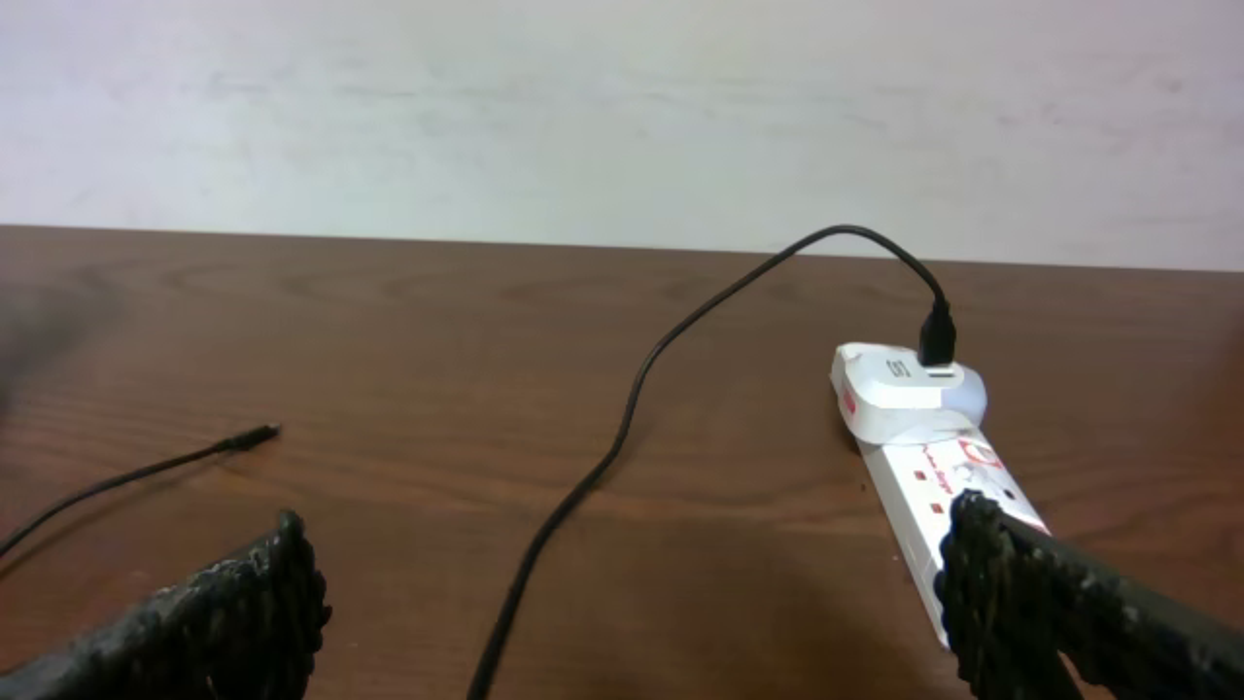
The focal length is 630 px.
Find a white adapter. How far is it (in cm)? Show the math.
Location: (908, 405)
Endpoints: (881, 500), (993, 452)
Apparent size = √((993 - 881)² + (500 - 452)²) = 122 px
True size ≈ 6.5 cm
Distance from the camera = focal length × true size / apparent size = 630 × 6.5 / 122 = 33.6 cm
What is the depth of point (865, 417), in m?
0.333
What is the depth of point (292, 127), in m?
0.582
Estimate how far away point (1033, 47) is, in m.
0.512
